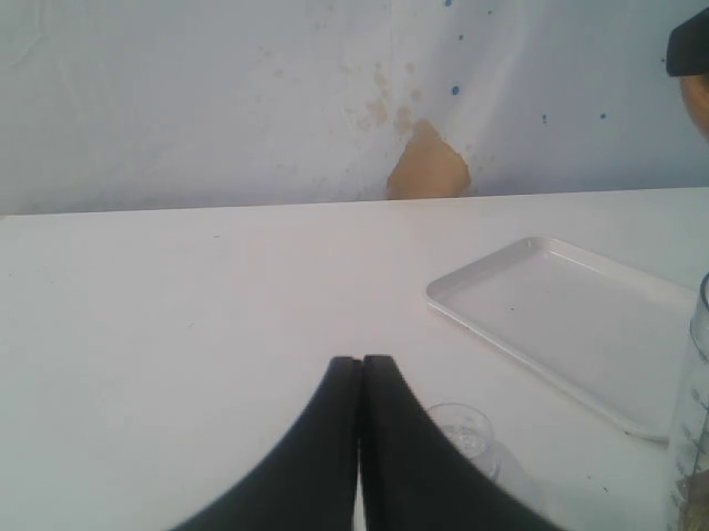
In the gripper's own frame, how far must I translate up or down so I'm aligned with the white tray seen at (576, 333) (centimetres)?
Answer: 15.3 cm down
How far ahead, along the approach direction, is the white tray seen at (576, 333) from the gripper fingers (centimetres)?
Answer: 28.7 cm
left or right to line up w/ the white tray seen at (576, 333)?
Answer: right
